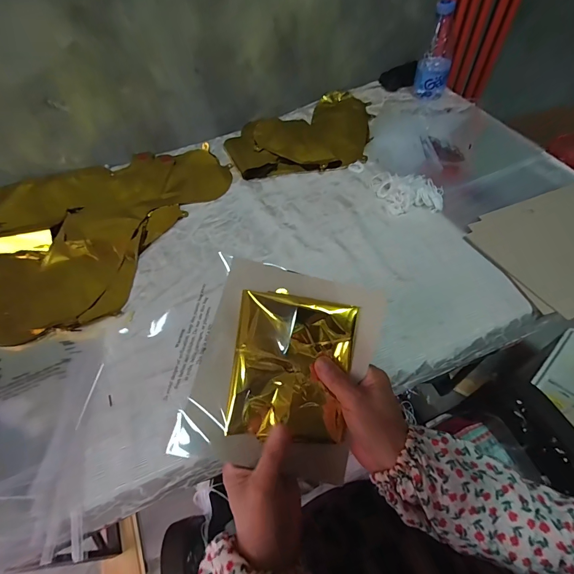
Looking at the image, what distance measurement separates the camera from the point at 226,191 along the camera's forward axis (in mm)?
607

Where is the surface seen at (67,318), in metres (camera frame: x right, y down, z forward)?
(-0.302, 0.043, 0.458)

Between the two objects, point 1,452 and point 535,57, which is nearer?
point 1,452

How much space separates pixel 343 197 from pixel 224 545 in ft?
1.641

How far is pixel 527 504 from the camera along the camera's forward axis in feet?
0.875

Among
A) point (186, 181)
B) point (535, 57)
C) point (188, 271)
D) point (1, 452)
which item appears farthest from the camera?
point (535, 57)

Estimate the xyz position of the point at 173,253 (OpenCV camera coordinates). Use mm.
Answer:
(-183, -54, 535)

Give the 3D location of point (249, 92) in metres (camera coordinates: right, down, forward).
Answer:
(-0.076, -0.394, 0.674)

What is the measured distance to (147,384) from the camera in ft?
1.303

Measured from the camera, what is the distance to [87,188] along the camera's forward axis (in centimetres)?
63.4

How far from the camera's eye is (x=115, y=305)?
476 millimetres

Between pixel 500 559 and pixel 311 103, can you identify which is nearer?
pixel 500 559

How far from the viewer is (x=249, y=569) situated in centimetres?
25.4

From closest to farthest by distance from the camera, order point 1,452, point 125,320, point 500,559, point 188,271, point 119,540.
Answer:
point 500,559
point 1,452
point 125,320
point 188,271
point 119,540

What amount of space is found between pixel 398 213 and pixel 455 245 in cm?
10.3

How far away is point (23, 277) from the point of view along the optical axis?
19.80 inches

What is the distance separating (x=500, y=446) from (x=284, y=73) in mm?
790

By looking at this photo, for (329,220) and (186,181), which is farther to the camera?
(186,181)

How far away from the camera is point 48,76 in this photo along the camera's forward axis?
53.5cm

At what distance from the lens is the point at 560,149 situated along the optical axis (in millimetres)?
1053

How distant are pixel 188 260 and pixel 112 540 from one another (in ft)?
2.818

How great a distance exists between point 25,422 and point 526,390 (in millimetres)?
641

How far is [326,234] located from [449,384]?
76.9cm
